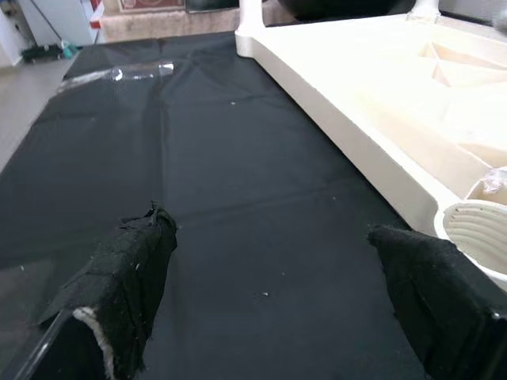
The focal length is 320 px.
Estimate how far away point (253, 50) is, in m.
0.521
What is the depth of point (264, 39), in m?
0.510
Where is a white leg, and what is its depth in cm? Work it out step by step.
Position in the image: (252, 28)
Endpoints: (238, 26), (262, 29)
Apparent span = sqrt((262 - 238)^2 + (29 - 26)^2) = 24 px
Physical span ≈ 4.1 cm
Distance = focal length * physical span / apparent span = 320 * 4.1 / 24 = 54.7 cm
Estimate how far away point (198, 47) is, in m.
0.582
